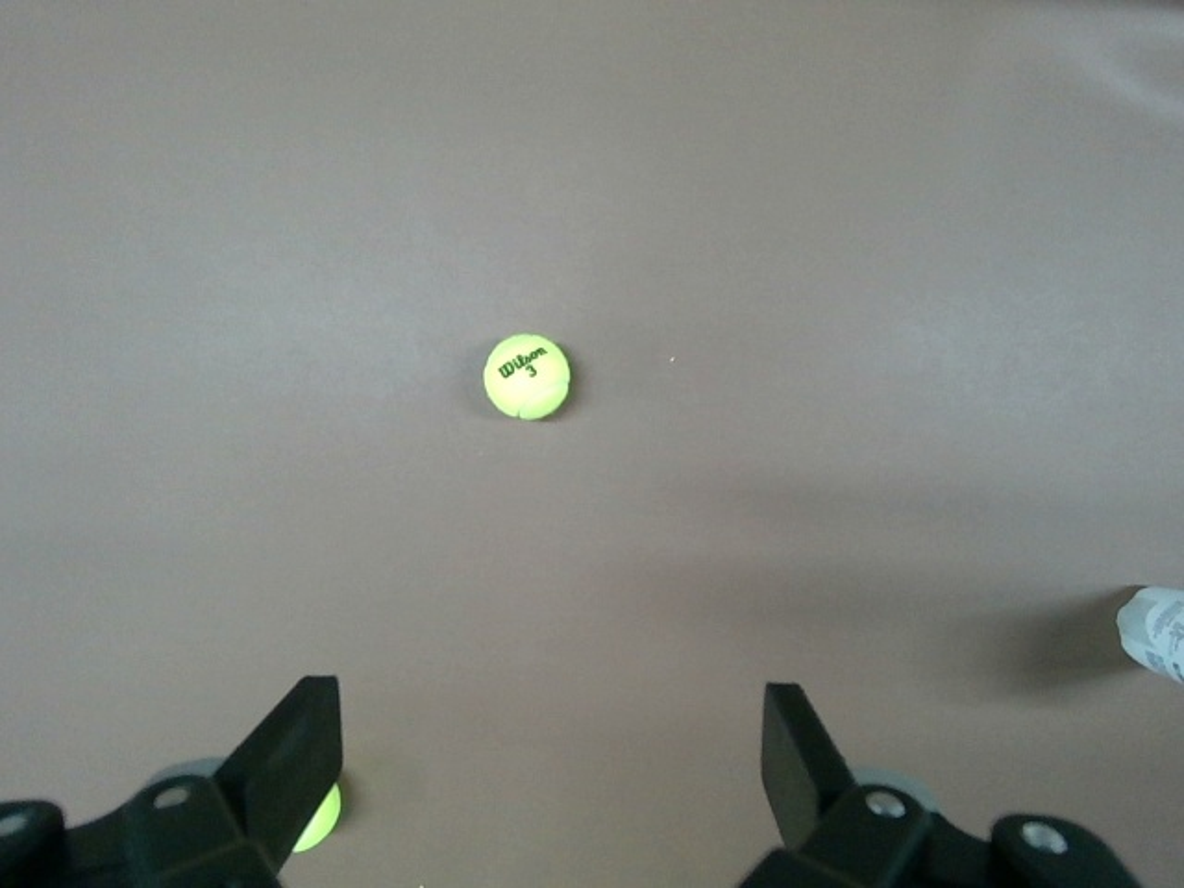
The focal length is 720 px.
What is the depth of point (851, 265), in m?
0.610
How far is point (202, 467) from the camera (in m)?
0.624
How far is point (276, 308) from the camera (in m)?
0.613
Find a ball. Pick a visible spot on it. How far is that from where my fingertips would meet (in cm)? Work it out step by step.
Where the fingertips would meet: pixel (552, 723), depth ≈ 16.4 cm
Ball: pixel (528, 374), depth ≈ 55.4 cm
Forward = object depth - fingertip depth = 55.4 - 16.4 = 39.0 cm
Right of the fingertips ≈ -4.3 cm
Down from the fingertips ≈ -12.2 cm
Distance = √(forward² + right² + down²) = √(39.0² + (-4.3)² + (-12.2)²) = 41.1 cm
